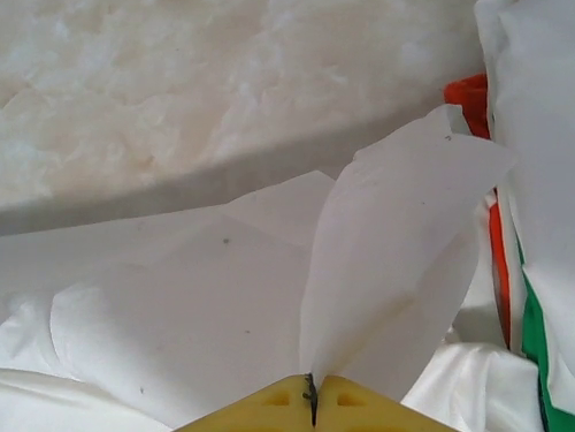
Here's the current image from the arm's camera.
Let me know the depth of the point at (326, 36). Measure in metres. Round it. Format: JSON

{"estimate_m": 0.31}

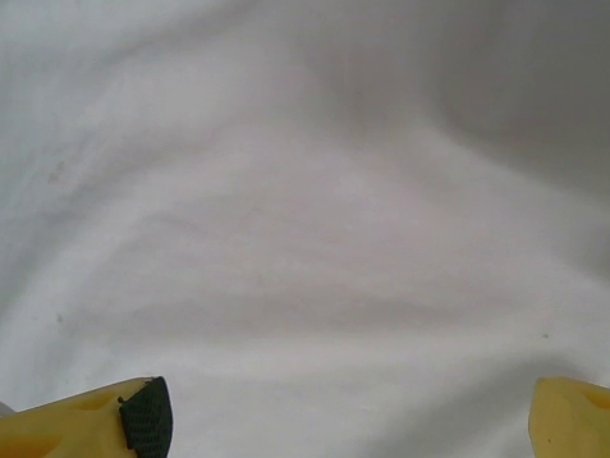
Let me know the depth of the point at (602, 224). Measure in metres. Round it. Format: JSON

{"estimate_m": 0.12}

